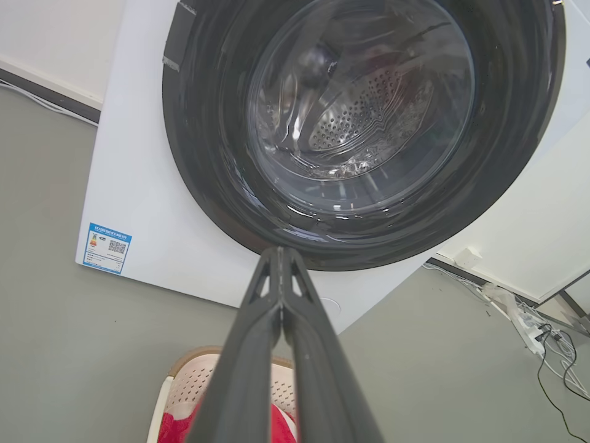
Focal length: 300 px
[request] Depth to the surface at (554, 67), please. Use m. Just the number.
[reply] 0.337
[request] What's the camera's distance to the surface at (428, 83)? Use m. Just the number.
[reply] 0.394
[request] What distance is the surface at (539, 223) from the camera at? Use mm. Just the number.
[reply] 1215
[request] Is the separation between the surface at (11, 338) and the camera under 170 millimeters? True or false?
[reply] False.
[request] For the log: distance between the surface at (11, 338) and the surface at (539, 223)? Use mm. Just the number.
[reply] 1610
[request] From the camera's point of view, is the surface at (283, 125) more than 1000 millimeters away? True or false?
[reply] False.
